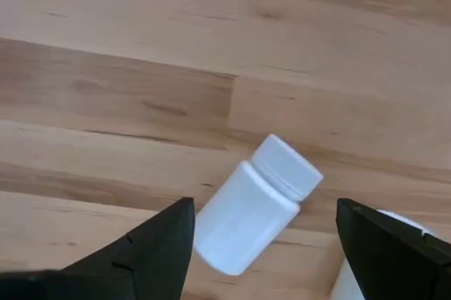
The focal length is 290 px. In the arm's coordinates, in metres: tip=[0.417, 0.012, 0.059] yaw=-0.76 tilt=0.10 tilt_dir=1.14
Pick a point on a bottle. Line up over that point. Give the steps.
Bottle: at (252, 207)
Where the gripper would land: (267, 178)
Gap right in the picture: about -0.007 m
Gap up in the picture: about -0.015 m
Picture right, in the arm's axes = (cos(yaw), sin(yaw)) = (cos(-0.76), sin(-0.76)) = (0.725, -0.689)
Picture up, in the arm's axes = (-sin(yaw), cos(yaw)) = (0.689, 0.725)
Move = gap right * picture right + gap up * picture up = -0.007 * (0.725, -0.689) + (-0.015) * (0.689, 0.725) = (-0.015, -0.006) m
Target = tip + move = (0.417, 0.012) + (-0.015, -0.006) = (0.402, 0.006) m
Distance to move = sqrt((-0.015)^2 + (-0.006)^2) = 0.016 m
Lined up before moving (within 0.02 m)? 0.016 < 0.02, so yes
